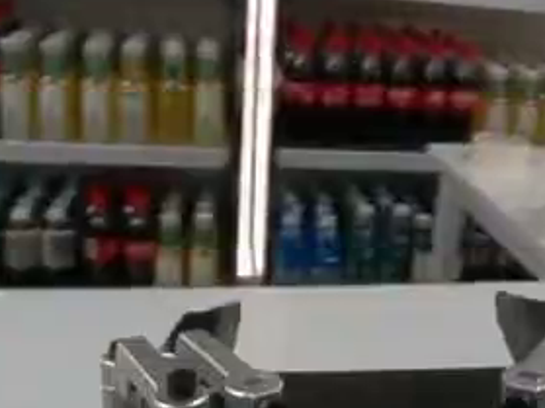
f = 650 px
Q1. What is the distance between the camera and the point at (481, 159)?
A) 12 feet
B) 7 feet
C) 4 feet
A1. C) 4 feet

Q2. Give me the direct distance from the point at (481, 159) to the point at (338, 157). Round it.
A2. 1 foot

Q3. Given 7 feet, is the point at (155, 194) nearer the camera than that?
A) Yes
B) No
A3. A) Yes

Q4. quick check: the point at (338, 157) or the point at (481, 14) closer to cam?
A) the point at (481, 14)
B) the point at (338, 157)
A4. B) the point at (338, 157)

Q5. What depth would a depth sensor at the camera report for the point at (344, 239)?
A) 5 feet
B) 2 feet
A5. A) 5 feet

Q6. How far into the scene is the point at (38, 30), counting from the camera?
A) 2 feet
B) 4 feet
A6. B) 4 feet

